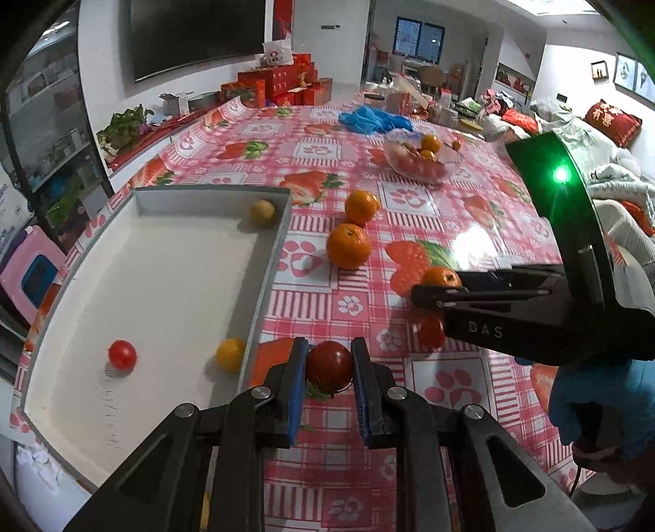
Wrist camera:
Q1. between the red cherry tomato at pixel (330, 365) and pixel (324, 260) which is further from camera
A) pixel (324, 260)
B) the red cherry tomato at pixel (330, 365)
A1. A

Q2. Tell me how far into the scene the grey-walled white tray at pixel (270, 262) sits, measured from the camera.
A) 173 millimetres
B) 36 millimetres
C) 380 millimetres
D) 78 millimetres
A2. A

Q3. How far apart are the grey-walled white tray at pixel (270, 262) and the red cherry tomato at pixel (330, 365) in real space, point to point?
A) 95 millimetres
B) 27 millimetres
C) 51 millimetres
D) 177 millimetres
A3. A

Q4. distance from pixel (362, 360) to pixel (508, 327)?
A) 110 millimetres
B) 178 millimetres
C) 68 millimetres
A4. C

